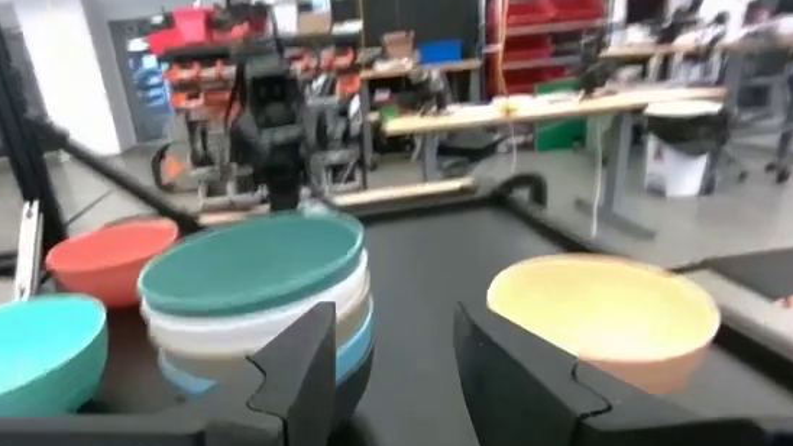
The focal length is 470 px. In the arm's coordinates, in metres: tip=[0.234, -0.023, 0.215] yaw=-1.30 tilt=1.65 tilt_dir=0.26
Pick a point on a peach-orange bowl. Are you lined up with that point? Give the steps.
Peach-orange bowl: pixel (622, 312)
Going straight down, the gripper lands: below the image
Gap right in the image ≈ 0.200 m
Gap up in the image ≈ 0.260 m
Image right, in the arm's axes = (cos(yaw), sin(yaw)) = (cos(-1.30), sin(-1.30)) = (0.267, -0.964)
Image up, in the arm's axes = (-sin(yaw), cos(yaw)) = (0.964, 0.267)
Move = gap right × image right + gap up × image up = 0.200 × (0.267, -0.964) + 0.260 × (0.964, 0.267) = (0.304, -0.123) m
Target = tip + move = (0.234, -0.023) + (0.304, -0.123) = (0.538, -0.146) m
Distance to move = √(0.304² + (-0.123)²) = 0.328 m
Lined up (within 0.02 m)? 0.328 ≥ 0.02, so no
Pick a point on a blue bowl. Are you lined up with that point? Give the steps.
Blue bowl: pixel (188, 383)
Going straight down, the gripper lands: below the image
Gap right in the image ≈ -0.114 m
Gap up in the image ≈ 0.132 m
Image right, in the arm's axes = (cos(yaw), sin(yaw)) = (cos(-1.30), sin(-1.30)) = (0.267, -0.964)
Image up, in the arm's axes = (-sin(yaw), cos(yaw)) = (0.964, 0.267)
Move = gap right × image right + gap up × image up = -0.114 × (0.267, -0.964) + 0.132 × (0.964, 0.267) = (0.097, 0.145) m
Target = tip + move = (0.234, -0.023) + (0.097, 0.145) = (0.331, 0.122) m
Distance to move = √(0.097² + 0.145²) = 0.174 m
Lined up (within 0.02 m)? 0.174 ≥ 0.02, so no
